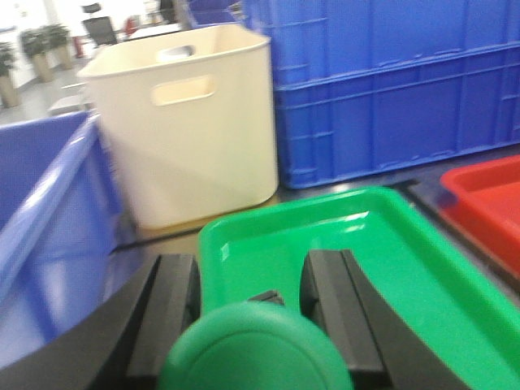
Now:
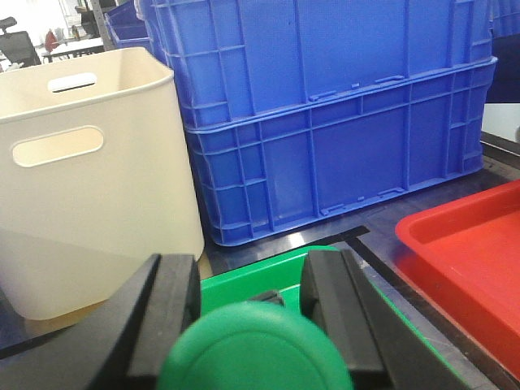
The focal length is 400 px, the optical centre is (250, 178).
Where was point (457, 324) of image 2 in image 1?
[485, 246]
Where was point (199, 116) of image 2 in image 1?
[284, 76]
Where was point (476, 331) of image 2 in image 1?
[501, 250]
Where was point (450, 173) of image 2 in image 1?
[500, 141]
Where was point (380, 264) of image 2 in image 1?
[426, 206]
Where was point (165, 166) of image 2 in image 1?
[256, 112]
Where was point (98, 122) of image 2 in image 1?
[212, 73]
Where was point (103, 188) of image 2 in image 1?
[210, 126]
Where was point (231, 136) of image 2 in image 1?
[308, 94]
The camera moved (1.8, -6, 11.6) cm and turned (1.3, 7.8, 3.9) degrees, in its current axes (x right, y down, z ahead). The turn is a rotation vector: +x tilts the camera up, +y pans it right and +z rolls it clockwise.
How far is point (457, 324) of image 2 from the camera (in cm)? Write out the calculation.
In image 1: (485, 246)
Lens distortion: small
Without the rotation = (485, 246) rotated by (-1.3, -7.8, -3.9) degrees = (421, 237)
Disparity in y = 237 - 324 = -87 px
Pixels from centre = 237 - 178 = 59 px
Depth = (focal length * move down - pixels from centre * move ahead) / disparity = (400 * (-6) - 59 * 11.6) / (-87) = (-2400 - 684.4) / (-87) = -3084.4 / (-87) = 35.5 cm
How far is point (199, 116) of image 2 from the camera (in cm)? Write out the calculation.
In image 1: (284, 76)
Lens distortion: small
Without the rotation = (284, 76) rotated by (-1.3, -7.8, -3.9) degrees = (223, 86)
Disparity in y = 86 - 116 = -30 px
Pixels from centre = 86 - 178 = -92 px
Depth = (focal length * move down - pixels from centre * move ahead) / disparity = (400 * (-6) - (-92) * 11.6) / (-30) = (-2400 - (-1067.2)) / (-30) = -1332.8 / (-30) = 44.4 cm
